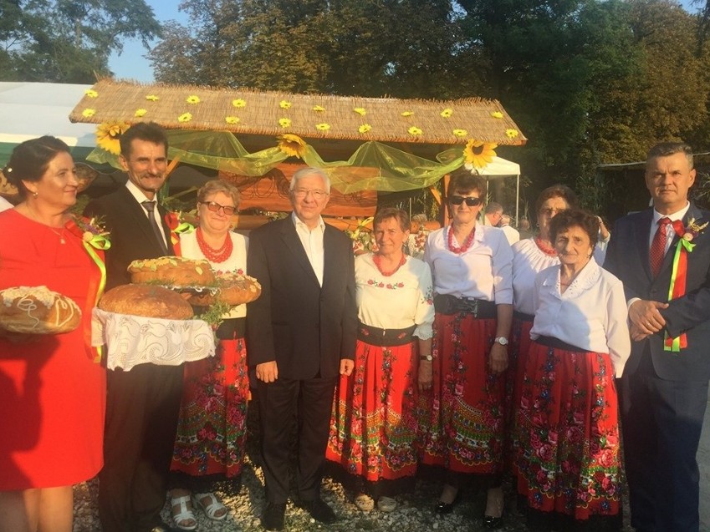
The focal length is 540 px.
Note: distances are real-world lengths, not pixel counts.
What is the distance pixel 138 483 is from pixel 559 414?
2.30 meters

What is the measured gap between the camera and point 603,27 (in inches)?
838

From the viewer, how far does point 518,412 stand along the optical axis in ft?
10.4

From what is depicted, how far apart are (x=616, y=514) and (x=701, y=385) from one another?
2.71 ft

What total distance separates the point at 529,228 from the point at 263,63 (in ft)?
37.2

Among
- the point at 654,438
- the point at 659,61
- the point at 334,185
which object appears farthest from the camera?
the point at 659,61

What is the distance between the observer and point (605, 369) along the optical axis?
9.35ft

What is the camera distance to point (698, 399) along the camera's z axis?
2797 mm

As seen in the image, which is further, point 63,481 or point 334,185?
point 334,185

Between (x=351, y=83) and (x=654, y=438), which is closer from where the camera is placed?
(x=654, y=438)

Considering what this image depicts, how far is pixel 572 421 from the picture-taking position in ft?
9.51

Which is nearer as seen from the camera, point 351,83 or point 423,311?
point 423,311

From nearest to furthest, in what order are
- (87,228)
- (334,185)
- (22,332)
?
(22,332)
(87,228)
(334,185)

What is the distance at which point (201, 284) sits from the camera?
8.31ft

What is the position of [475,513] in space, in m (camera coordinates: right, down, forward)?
(0.77, 1.58, 3.42)

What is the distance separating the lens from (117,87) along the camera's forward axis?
7085 mm

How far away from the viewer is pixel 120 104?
663 centimetres

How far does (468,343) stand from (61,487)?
2240mm

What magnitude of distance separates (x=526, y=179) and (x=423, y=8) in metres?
8.38

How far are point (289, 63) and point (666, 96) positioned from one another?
56.3 feet

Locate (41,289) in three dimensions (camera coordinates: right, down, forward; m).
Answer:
(-1.18, 0.09, 2.02)

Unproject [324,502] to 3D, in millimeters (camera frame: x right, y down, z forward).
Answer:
(-193, 1476, 3342)

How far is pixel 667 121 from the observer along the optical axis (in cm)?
2433
